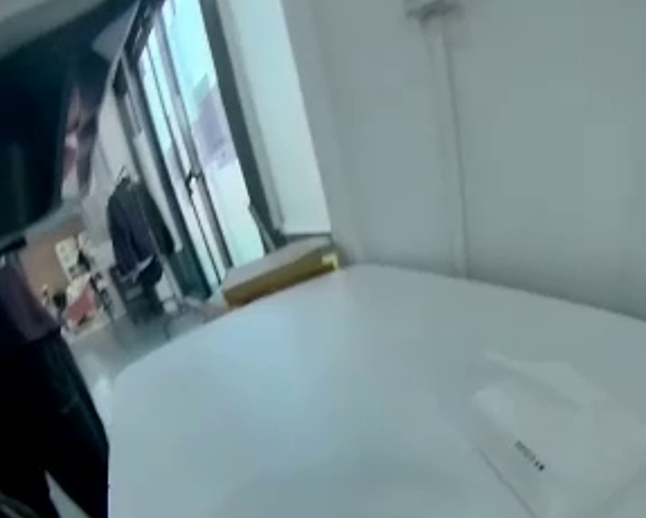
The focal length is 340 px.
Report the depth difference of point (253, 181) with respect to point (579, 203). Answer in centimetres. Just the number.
140.2
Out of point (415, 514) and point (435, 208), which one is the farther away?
point (435, 208)
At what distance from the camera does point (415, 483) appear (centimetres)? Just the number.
21.5
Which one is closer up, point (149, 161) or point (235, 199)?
point (235, 199)
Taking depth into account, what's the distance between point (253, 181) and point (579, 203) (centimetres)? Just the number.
161.1
